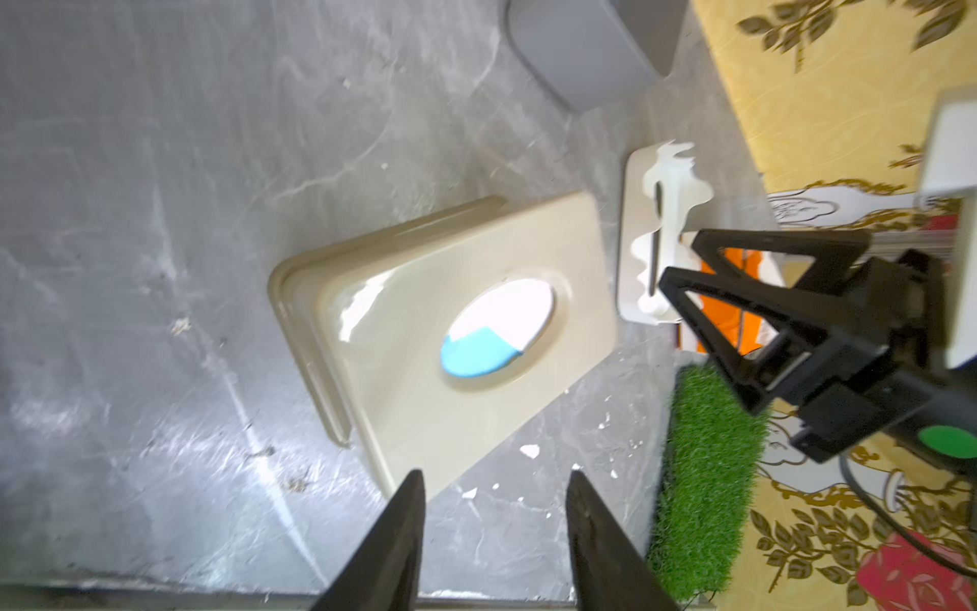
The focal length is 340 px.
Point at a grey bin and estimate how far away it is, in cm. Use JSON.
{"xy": [598, 47], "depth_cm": 25.0}
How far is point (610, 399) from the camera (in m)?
0.405
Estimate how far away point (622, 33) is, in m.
0.238
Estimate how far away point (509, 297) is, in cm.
19.2
